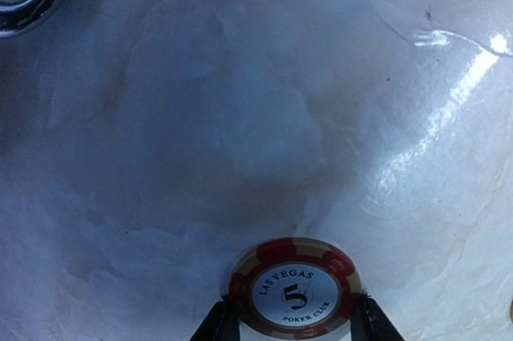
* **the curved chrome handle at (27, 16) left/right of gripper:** left
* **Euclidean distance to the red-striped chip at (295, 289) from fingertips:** 1.2 cm
